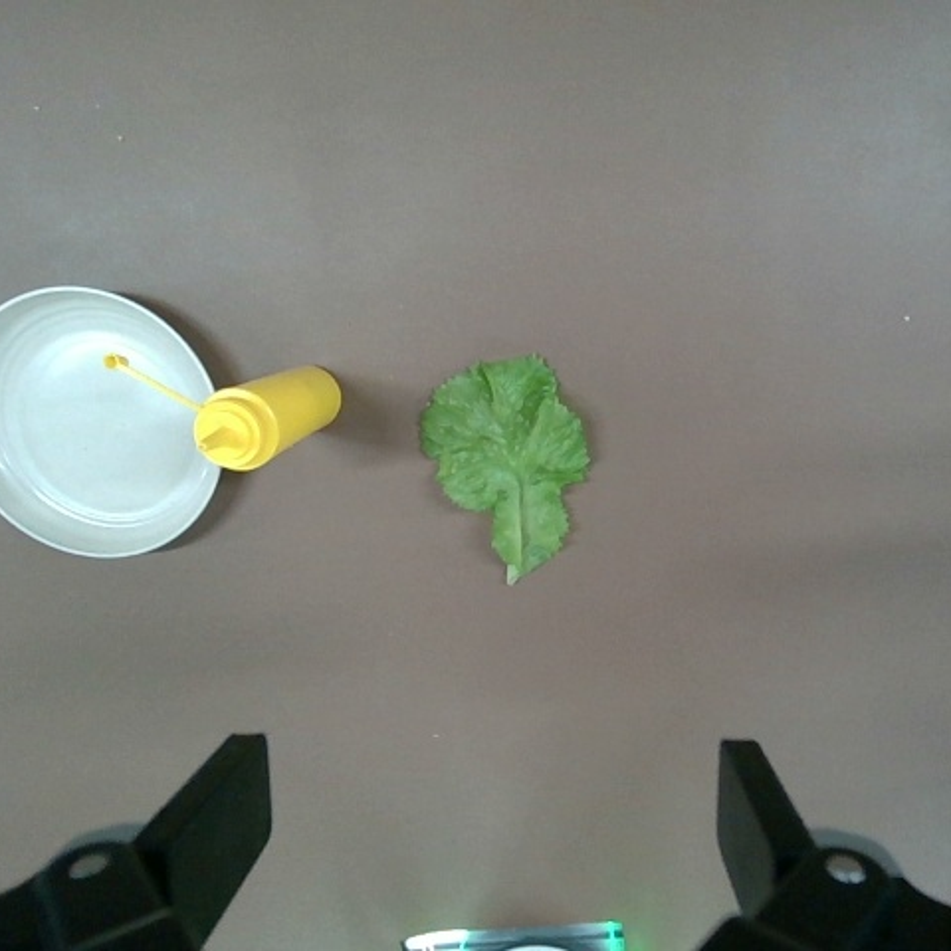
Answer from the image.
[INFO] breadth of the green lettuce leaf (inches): 4.3
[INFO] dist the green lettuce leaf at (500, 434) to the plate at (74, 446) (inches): 12.7
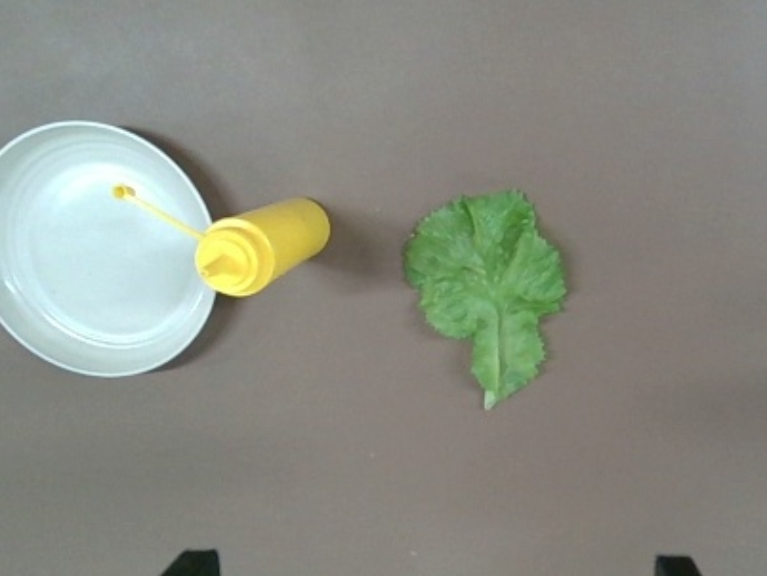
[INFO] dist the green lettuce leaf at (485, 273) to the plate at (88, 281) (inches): 12.6
